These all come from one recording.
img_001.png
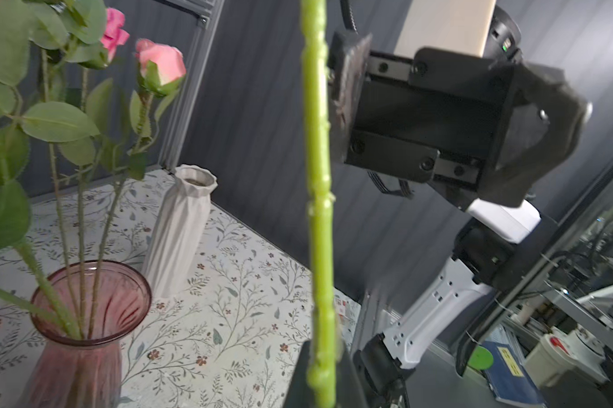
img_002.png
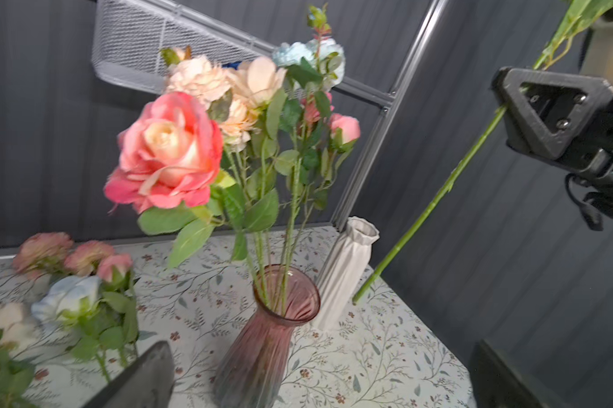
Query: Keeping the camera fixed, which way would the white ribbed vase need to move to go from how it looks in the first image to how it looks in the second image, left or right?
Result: Right
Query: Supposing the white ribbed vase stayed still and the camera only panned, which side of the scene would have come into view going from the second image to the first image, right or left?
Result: Right
